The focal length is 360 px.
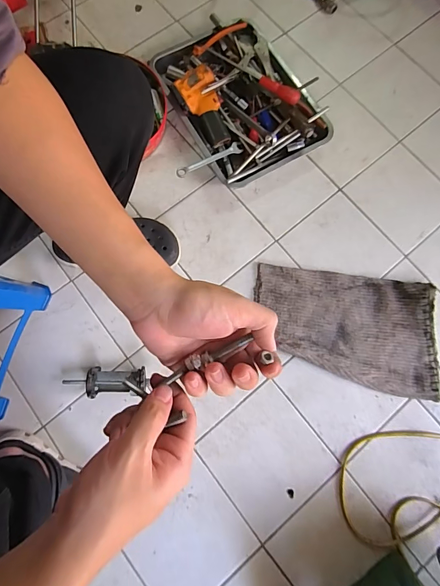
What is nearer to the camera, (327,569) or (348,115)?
(327,569)

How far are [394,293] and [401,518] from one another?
15.97 inches

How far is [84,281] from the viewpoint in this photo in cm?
72.1

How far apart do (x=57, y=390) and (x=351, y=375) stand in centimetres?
57.1

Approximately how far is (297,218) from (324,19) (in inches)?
21.67

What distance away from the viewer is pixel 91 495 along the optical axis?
0.770 ft

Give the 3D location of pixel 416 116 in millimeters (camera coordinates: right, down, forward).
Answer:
(460, -442, 901)

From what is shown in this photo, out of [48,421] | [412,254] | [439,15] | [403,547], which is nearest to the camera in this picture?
[48,421]

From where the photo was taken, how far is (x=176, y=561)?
70.1 centimetres

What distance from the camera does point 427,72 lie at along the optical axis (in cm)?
93.5

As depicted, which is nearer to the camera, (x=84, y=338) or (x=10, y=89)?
(x=10, y=89)

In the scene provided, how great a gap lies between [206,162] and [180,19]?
1.437ft

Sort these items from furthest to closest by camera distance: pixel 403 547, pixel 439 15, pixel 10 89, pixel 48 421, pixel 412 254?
pixel 439 15, pixel 412 254, pixel 403 547, pixel 48 421, pixel 10 89

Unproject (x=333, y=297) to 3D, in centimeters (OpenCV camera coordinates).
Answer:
(21.8, -0.8, 80.1)

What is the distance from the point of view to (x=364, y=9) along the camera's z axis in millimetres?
911

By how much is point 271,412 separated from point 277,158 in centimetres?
52.4

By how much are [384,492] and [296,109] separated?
758 millimetres

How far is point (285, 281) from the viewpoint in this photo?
78.7 cm

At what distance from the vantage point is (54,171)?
22.9 centimetres

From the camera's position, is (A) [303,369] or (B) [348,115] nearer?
(A) [303,369]

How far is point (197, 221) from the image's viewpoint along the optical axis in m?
0.77

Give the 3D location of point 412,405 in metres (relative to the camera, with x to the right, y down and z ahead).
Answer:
(0.355, 0.198, 0.813)

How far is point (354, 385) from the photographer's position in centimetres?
79.3
